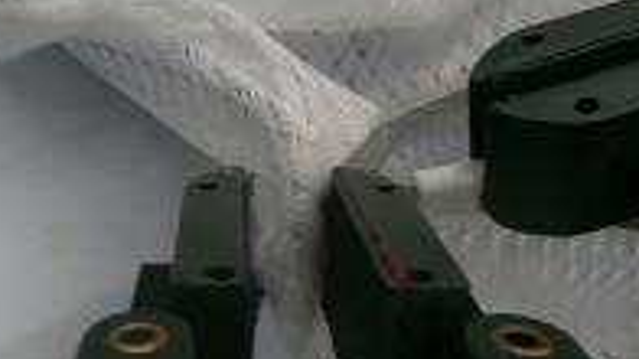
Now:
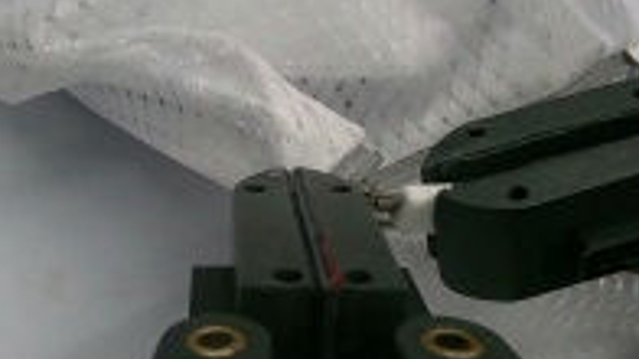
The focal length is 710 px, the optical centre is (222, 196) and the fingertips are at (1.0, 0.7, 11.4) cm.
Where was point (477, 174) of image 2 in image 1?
[535, 86]
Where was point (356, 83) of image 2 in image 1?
[371, 32]
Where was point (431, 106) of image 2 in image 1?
[451, 53]
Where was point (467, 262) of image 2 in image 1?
[522, 193]
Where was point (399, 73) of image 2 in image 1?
[417, 21]
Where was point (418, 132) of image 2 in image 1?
[434, 81]
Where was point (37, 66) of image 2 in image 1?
[28, 20]
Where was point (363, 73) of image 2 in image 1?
[378, 22]
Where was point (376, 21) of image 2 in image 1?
out of view
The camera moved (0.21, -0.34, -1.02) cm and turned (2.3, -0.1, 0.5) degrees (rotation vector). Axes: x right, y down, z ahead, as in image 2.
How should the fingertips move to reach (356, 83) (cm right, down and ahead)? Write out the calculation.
Same point in image 1: (371, 32)
Lens distortion: small
Without the rotation = (371, 32) rotated by (-2.3, 0.1, -0.5) degrees = (370, 60)
Disparity in y = 60 − 83 = -23 px
Pixels from centre = 60 − 196 = -136 px
Depth = (focal length × move down − pixels from centre × move ahead) ÷ disparity = (710 × (-0.34) − (-136) × (-1.02)) ÷ (-23) = (-241.4 − 138.72) ÷ (-23) = -380.12 ÷ (-23) = 16.5 cm
Right of the camera = (x − centre x) × depth ÷ focal length = (356 − 222) × 16.5 ÷ 710 = 3.1 cm
Down from the camera = (y − centre y) × depth ÷ focal length = (83 − 196) × 16.5 ÷ 710 = -2.6 cm
Offset = (right, down, depth) − fingertips = (3.1, -2.6, 16.5) − (1.0, 0.7, 11.4) = (2.1, -3.3, 5.1) cm
Would closing now pinch that exact spot? no
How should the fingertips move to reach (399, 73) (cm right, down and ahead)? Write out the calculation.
Same point in image 1: (417, 21)
Lens distortion: small
Without the rotation = (417, 21) rotated by (-2.3, 0.1, -0.5) degrees = (415, 49)
Disparity in y = 49 − 73 = -24 px
Pixels from centre = 49 − 196 = -147 px
Depth = (focal length × move down − pixels from centre × move ahead) ÷ disparity = (710 × (-0.34) − (-147) × (-1.02)) ÷ (-24) = (-241.4 − 149.94) ÷ (-24) = -391.34 ÷ (-24) = 16.3 cm
Right of the camera = (x − centre x) × depth ÷ focal length = (399 − 222) × 16.3 ÷ 710 = 4.1 cm
Down from the camera = (y − centre y) × depth ÷ focal length = (73 − 196) × 16.3 ÷ 710 = -2.8 cm
Offset = (right, down, depth) − fingertips = (4.1, -2.8, 16.3) − (1.0, 0.7, 11.4) = (3.1, -3.5, 4.9) cm
Would closing now pinch that exact spot? no
